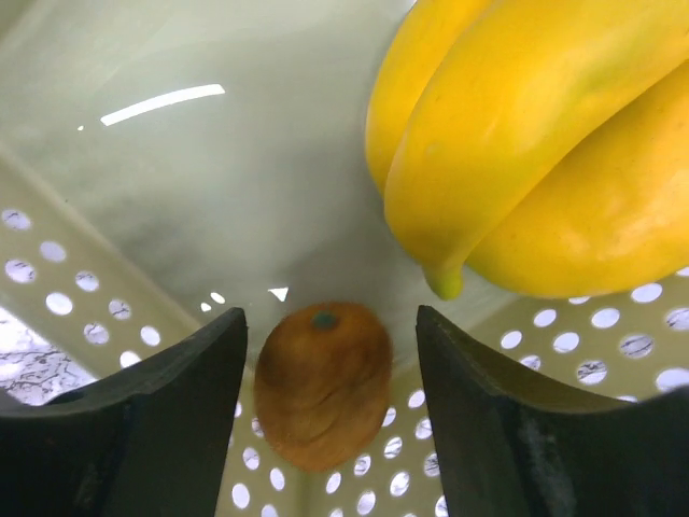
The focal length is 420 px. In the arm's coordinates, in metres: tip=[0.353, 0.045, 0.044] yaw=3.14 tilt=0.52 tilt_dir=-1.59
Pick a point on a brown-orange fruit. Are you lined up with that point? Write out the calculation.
Brown-orange fruit: at (322, 382)
Spot straight below the gripper: (331, 285)
Gap right in the picture ≈ -0.003 m
Gap up in the picture ≈ -0.021 m
Picture right, in the arm's axes = (cos(yaw), sin(yaw)) = (cos(3.14), sin(3.14)) = (-1.000, 0.002)
Picture up, in the arm's axes = (-sin(yaw), cos(yaw)) = (-0.002, -1.000)
Move = gap right × picture right + gap up × picture up = -0.003 × (-1.000, 0.002) + (-0.021) × (-0.002, -1.000) = (0.003, 0.021) m
New position = tip + move = (0.353, 0.045) + (0.003, 0.021) = (0.356, 0.066) m
Length of the move = √(0.003² + 0.021²) = 0.021 m
Lined up (within 0.02 m)? 0.021 ≥ 0.02, so no
